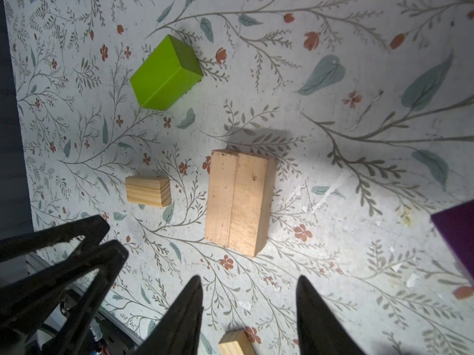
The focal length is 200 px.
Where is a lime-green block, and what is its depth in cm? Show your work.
Position in the image: (165, 73)
Opposite edges: (141, 107), (191, 47)
Span in the image = sqrt((191 - 141)^2 + (107 - 47)^2) = 78 px
Physical span ≈ 7.0 cm
Depth = focal length * physical span / span in the image = 200 * 7.0 / 78 = 17.9 cm
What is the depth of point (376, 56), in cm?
12.8
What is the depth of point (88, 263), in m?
0.109
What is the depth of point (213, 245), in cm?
21.2
